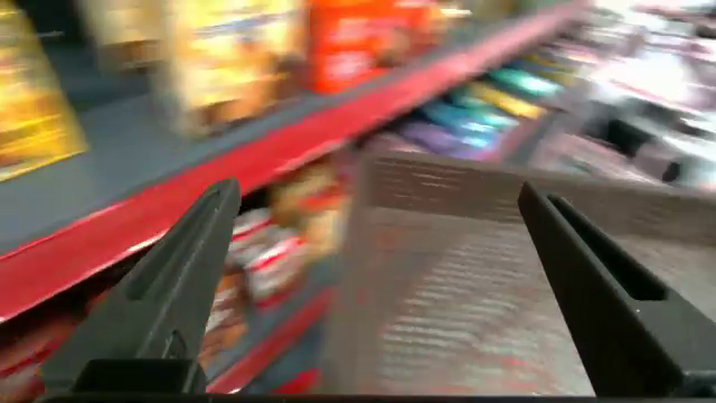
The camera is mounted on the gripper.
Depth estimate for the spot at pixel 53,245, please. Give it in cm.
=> about 27.0 cm
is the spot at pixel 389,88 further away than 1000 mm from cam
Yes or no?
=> no
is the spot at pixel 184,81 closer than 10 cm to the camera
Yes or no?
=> no
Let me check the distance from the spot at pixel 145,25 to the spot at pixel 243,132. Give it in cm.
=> about 17.4 cm
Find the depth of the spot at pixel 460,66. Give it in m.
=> about 0.631 m
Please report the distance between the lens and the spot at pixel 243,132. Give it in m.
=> about 0.395 m
